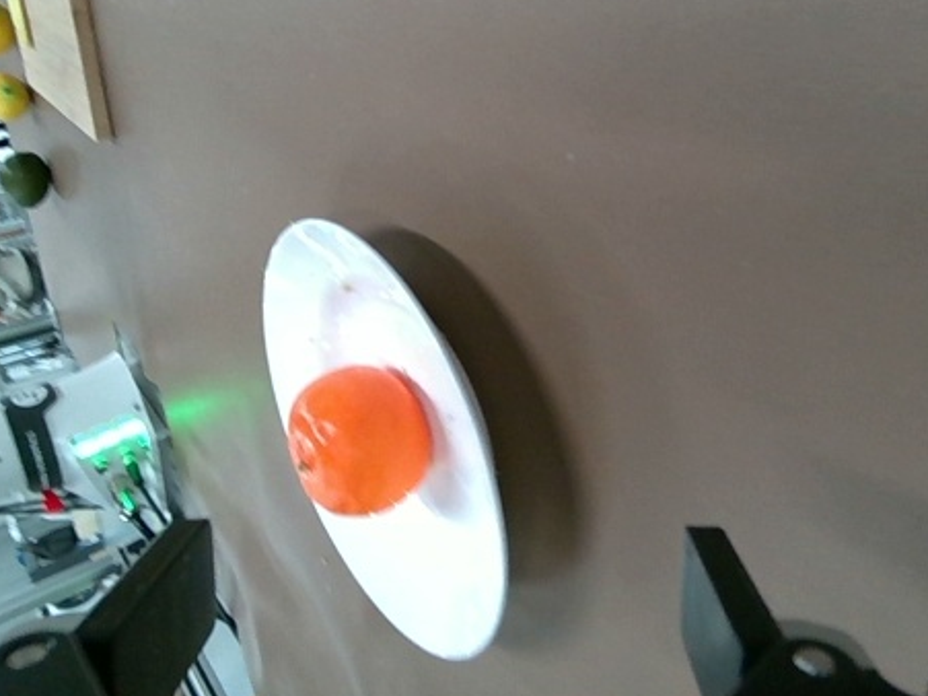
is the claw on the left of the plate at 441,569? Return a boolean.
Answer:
False
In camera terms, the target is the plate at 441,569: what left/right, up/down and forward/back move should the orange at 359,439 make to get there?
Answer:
Right: 3.7 centimetres, down: 7.2 centimetres, forward: 2.7 centimetres.
